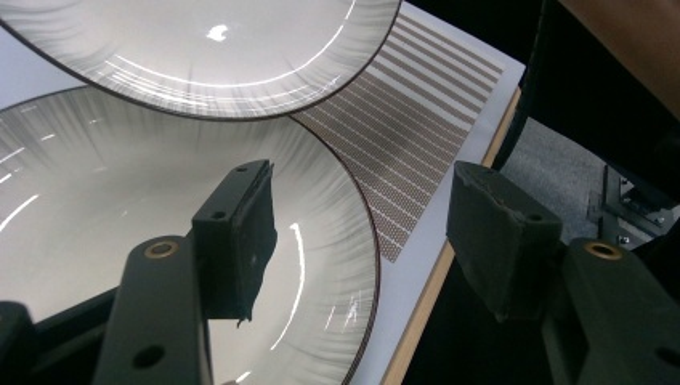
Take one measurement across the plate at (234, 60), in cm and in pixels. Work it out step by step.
Physical size ≈ 13.6 cm
Edge pixels: (48, 59), (371, 59)
Apparent size = 371 - 48 = 323 px
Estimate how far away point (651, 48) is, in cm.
18.1
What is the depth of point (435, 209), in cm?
23.4
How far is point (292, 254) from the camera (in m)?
0.17
